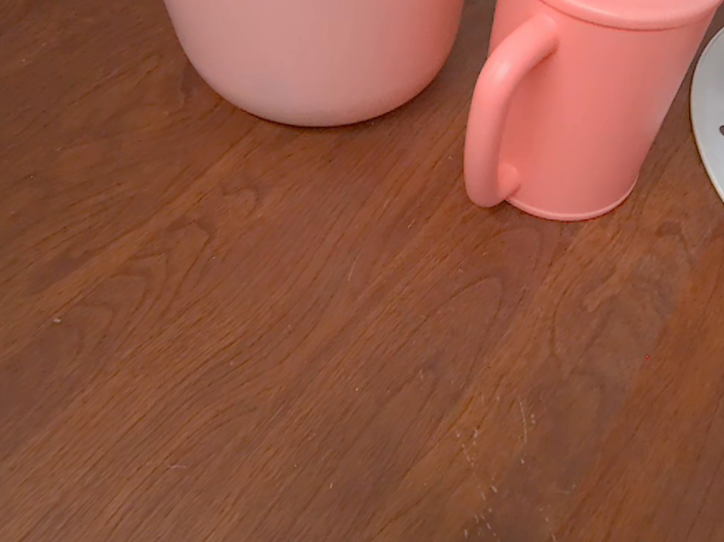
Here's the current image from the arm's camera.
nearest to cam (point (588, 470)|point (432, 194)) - Point (588, 470).
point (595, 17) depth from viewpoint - 9.1 inches.
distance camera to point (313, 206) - 13.0 inches.
